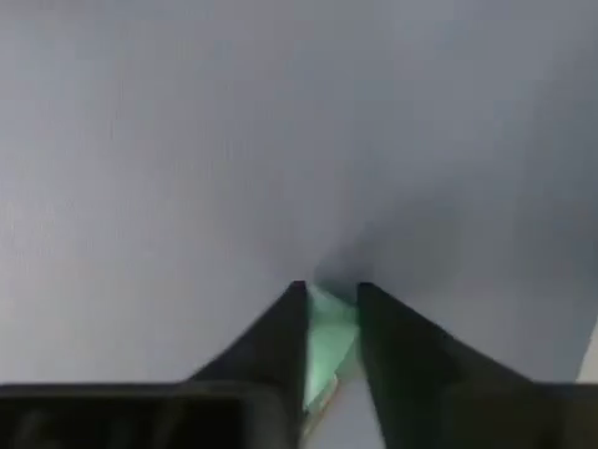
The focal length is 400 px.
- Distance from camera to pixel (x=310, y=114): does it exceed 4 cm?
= yes
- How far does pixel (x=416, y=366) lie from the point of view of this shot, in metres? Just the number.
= 0.065
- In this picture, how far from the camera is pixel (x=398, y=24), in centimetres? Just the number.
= 8.4
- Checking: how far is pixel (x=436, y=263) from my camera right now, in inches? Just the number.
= 4.2
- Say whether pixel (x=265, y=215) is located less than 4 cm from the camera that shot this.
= no
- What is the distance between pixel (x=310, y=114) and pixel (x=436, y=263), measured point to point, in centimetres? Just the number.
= 5.1
